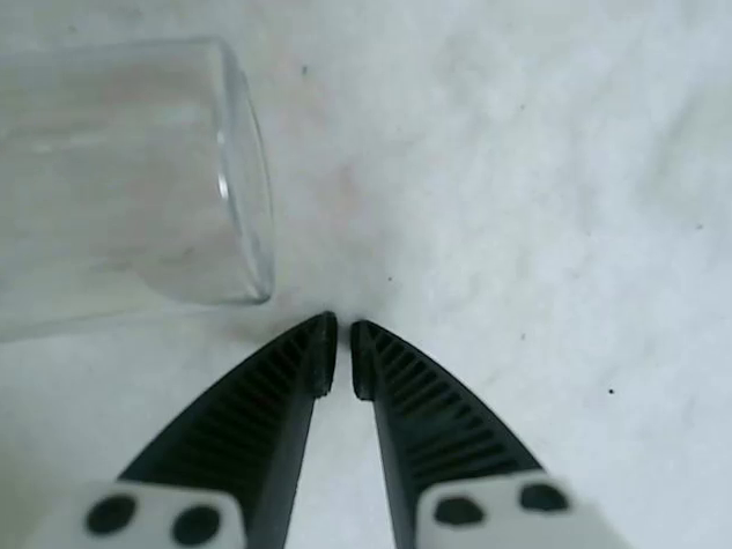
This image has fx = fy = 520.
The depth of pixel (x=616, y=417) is 167mm.
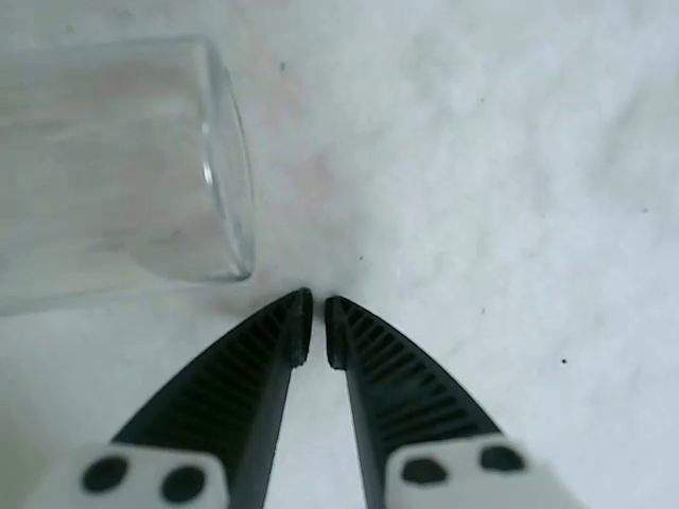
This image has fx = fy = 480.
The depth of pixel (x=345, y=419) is 164mm.
